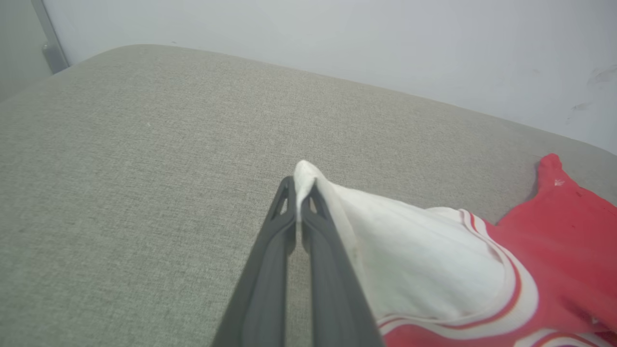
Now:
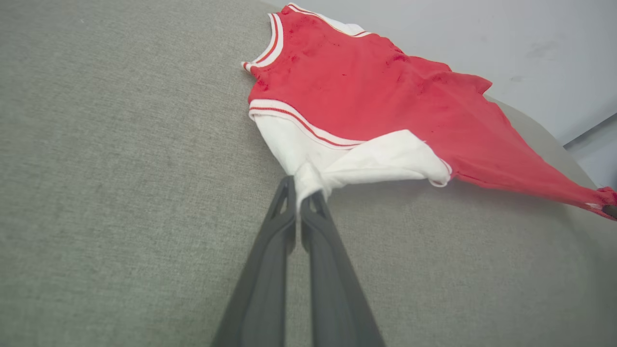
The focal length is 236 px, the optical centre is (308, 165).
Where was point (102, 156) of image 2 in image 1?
[168, 277]
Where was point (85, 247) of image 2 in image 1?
out of view
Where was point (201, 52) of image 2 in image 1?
[255, 142]
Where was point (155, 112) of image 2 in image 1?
[216, 219]
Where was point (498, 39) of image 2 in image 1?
[552, 70]
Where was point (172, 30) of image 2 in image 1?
[227, 122]
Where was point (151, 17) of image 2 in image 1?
[207, 111]
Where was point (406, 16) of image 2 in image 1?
[445, 61]
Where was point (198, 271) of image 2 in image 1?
out of view
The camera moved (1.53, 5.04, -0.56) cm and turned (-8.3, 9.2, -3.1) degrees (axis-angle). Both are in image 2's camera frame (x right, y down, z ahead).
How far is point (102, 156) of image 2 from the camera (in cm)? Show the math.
In image 1: (168, 277)
Lens distortion: too large to triangulate
Estimated depth ≈ 14.3 cm
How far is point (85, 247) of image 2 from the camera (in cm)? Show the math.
In image 1: out of view, so can't triangulate
Estimated depth ≈ 12.0 cm
